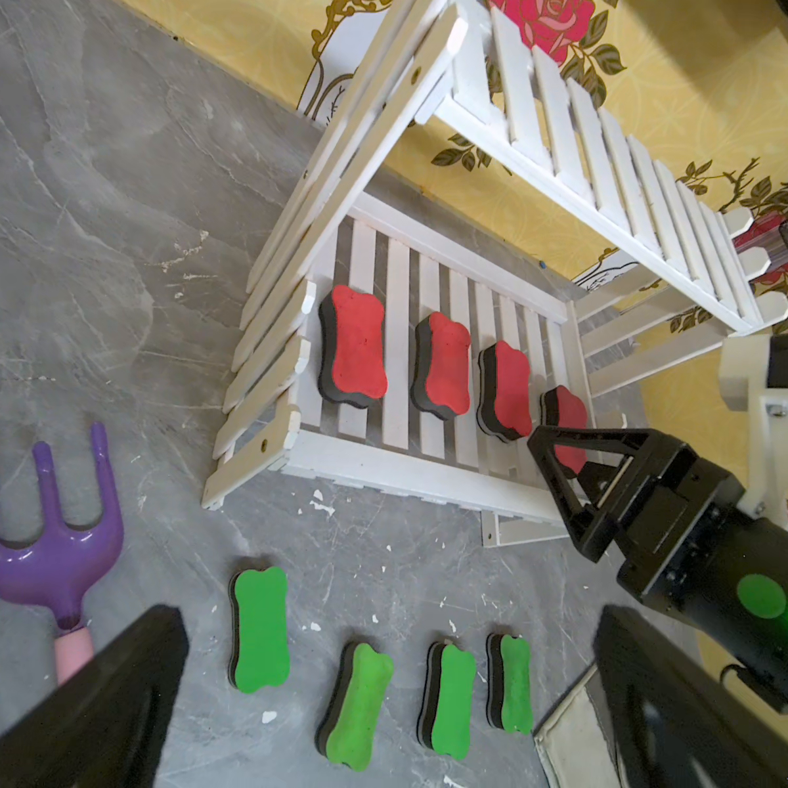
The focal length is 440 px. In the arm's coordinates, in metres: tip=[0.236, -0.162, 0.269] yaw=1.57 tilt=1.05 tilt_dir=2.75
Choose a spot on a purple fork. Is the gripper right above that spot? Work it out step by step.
Purple fork: pixel (46, 572)
Spot straight below the gripper: (169, 622)
Error right in the picture ≈ -0.075 m
Error up in the picture ≈ 0.025 m
Picture right, in the arm's axes = (cos(yaw), sin(yaw)) = (cos(1.57), sin(1.57)) = (0.001, 1.000)
Picture up, in the arm's axes = (-sin(yaw), cos(yaw)) = (-1.000, 0.001)
Move = error right * picture right + error up * picture up = -0.075 * (0.001, 1.000) + 0.025 * (-1.000, 0.001) = (-0.025, -0.075) m
Target = tip + move = (0.236, -0.162) + (-0.025, -0.075) = (0.211, -0.237) m
Distance to move = sqrt((-0.025)^2 + (-0.075)^2) = 0.079 m
Lined up (within 0.02 m)? 0.079 >= 0.02, so no
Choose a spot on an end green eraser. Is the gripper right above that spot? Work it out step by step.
End green eraser: pixel (509, 712)
Spot straight below the gripper: (169, 622)
Error right in the picture ≈ 0.291 m
Error up in the picture ≈ -0.071 m
Picture right, in the arm's axes = (cos(yaw), sin(yaw)) = (cos(1.57), sin(1.57)) = (0.001, 1.000)
Picture up, in the arm's axes = (-sin(yaw), cos(yaw)) = (-1.000, 0.001)
Move = error right * picture right + error up * picture up = 0.291 * (0.001, 1.000) + (-0.071) * (-1.000, 0.001) = (0.071, 0.291) m
Target = tip + move = (0.236, -0.162) + (0.071, 0.291) = (0.307, 0.129) m
Distance to move = sqrt(0.071^2 + 0.291^2) = 0.300 m
Lined up (within 0.02 m)? 0.300 >= 0.02, so no
